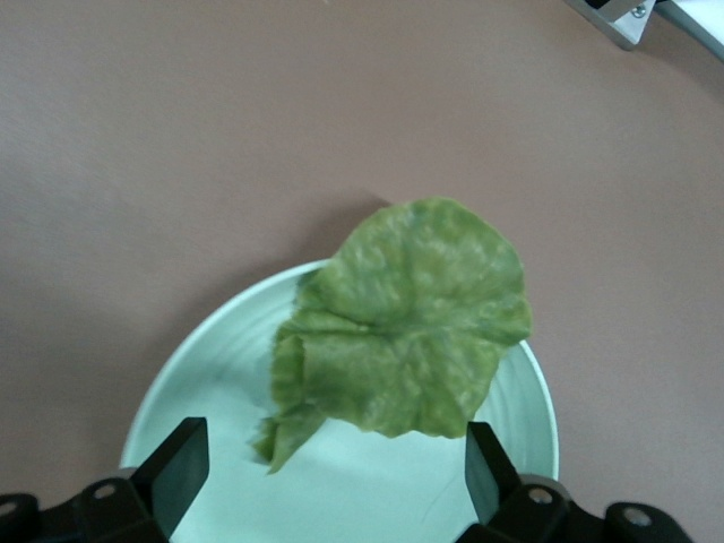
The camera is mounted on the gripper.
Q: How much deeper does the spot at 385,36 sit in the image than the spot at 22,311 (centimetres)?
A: 4.8 cm.
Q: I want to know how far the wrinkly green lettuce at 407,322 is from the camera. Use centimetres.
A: 19.8 cm.
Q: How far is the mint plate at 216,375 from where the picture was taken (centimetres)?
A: 18.9 cm.
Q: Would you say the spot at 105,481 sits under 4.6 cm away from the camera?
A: No.
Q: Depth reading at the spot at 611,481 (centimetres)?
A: 25.9 cm.
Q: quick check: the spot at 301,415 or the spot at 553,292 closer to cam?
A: The spot at 301,415.
